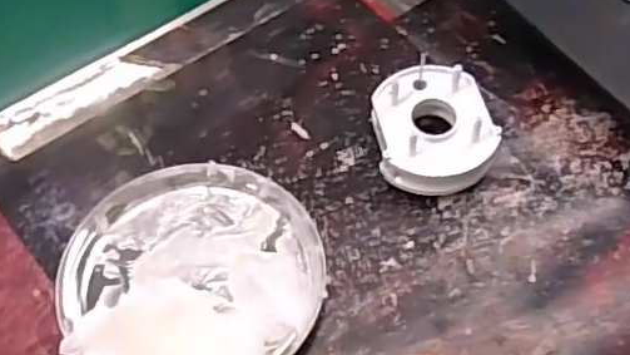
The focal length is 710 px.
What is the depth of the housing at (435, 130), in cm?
38.4
